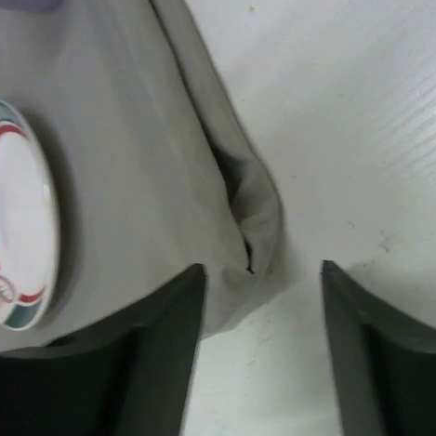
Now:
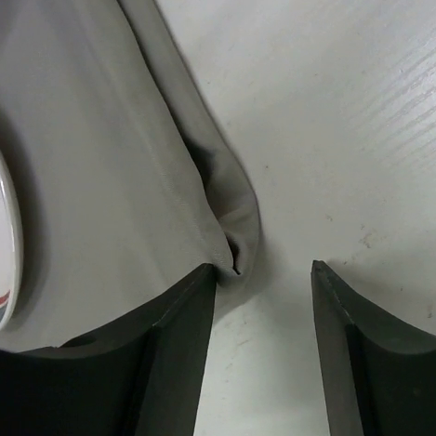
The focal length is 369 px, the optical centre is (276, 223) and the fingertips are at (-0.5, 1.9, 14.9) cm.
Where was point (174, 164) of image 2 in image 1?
[200, 174]
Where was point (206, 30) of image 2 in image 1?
[242, 52]
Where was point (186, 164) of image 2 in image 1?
[211, 174]
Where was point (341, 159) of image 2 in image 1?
[363, 170]
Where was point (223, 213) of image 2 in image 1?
[246, 217]
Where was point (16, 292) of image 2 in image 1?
[50, 290]
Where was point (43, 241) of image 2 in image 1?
[82, 242]
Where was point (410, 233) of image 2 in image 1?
[426, 239]
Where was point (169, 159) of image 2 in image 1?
[196, 170]
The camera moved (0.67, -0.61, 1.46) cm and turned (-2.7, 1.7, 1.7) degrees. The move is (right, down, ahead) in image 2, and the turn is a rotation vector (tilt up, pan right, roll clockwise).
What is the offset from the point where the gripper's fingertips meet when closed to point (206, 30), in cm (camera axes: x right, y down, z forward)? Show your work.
In image 1: (242, 52)
Lens distortion: small
With the camera's turn undone = (242, 52) rotated by (2.7, -1.7, -1.7) degrees = (225, 31)
Parallax in x = 225 - 206 = 19 px
Pixels from centre = 225 - 276 = -51 px
Depth = (focal length * move right - pixels from centre * move ahead) / parallax = (369 * 0.67 - (-51) * 1.46) / 19 = (247.23 - (-74.46)) / 19 = 321.69 / 19 = 16.9 cm
Right of the camera = (x - centre x) * depth / focal length = (206 - 276) * 16.9 / 369 = -3.2 cm
Down from the camera = (y - centre y) * depth / focal length = (30 - 223) * 16.9 / 369 = -8.8 cm
Offset = (right, down, depth) - fingertips = (-3.2, -8.8, 16.9) - (-0.5, 1.9, 14.9) = (-2.7, -10.7, 2.0) cm
Is that point where the fingertips would close? no
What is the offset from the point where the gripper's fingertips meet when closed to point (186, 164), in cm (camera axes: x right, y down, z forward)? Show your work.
In image 1: (211, 174)
Lens distortion: too large to triangulate
Depth ≈ 17.0 cm
Right of the camera = (x - centre x) * depth / focal length = (186 - 276) * 17.0 / 369 = -4.1 cm
Down from the camera = (y - centre y) * depth / focal length = (164 - 223) * 17.0 / 369 = -2.7 cm
Offset = (right, down, depth) - fingertips = (-4.1, -2.7, 17.0) - (-0.5, 1.9, 14.9) = (-3.6, -4.6, 2.1) cm
Is that point where the fingertips would close? no
